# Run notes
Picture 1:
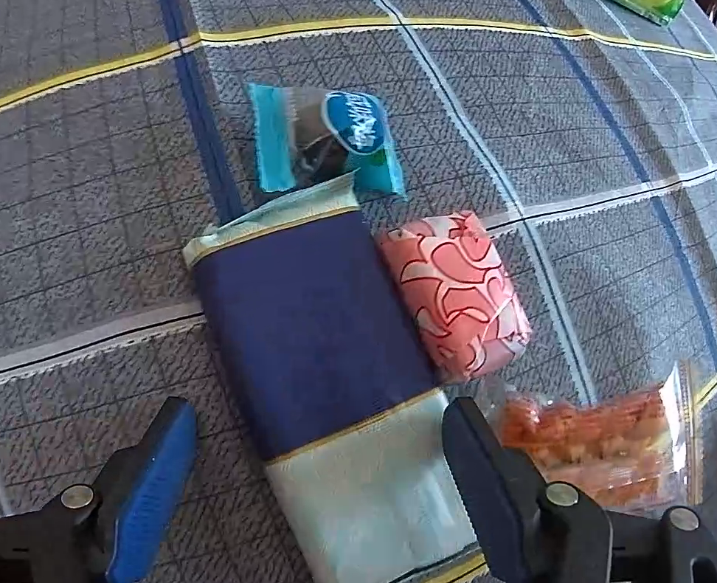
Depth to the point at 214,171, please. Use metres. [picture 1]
0.145 meters or so.
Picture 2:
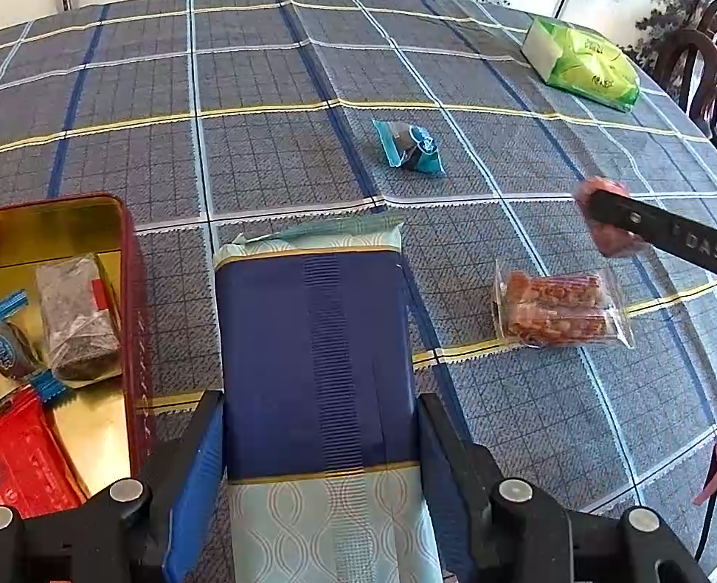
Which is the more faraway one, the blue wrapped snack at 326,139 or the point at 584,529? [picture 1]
The blue wrapped snack at 326,139, I'd say.
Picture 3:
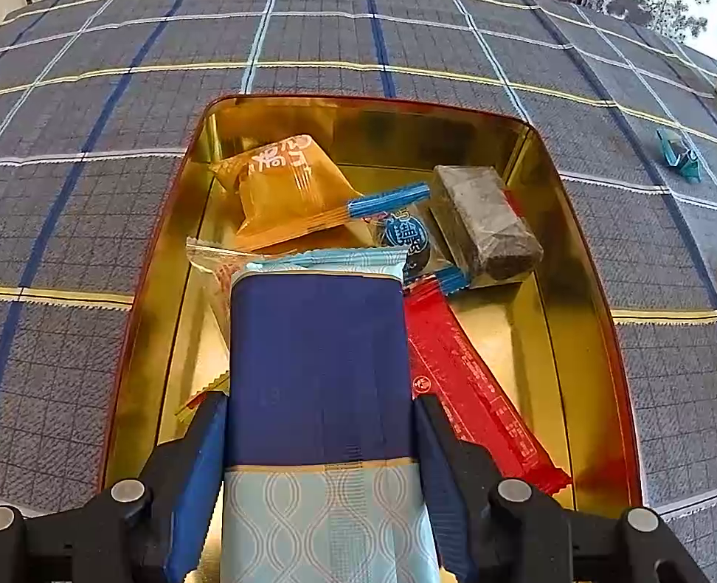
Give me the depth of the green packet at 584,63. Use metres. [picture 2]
Approximately 0.424 meters.
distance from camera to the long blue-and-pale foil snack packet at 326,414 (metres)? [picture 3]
It's 0.105 meters away.
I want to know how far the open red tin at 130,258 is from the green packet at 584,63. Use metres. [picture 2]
Roughly 0.498 meters in a straight line.
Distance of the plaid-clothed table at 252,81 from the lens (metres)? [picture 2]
Close to 0.348 meters.
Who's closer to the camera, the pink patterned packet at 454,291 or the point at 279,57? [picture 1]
Should be the pink patterned packet at 454,291.
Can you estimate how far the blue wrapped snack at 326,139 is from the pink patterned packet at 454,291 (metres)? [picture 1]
~0.060 meters
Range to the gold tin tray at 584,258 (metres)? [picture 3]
0.180 meters or so.
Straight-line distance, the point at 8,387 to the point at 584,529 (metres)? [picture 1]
It comes to 0.155 meters.
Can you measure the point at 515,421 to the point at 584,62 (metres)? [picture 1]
Just about 0.219 meters.
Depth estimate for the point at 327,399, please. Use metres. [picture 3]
Maybe 0.106 meters.
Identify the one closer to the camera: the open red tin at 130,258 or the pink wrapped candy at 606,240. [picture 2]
Going with the open red tin.
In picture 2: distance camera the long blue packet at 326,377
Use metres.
Looks like 0.111 meters.
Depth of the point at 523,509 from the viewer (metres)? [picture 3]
The depth is 0.070 meters.
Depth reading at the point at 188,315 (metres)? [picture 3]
It's roughly 0.198 meters from the lens.
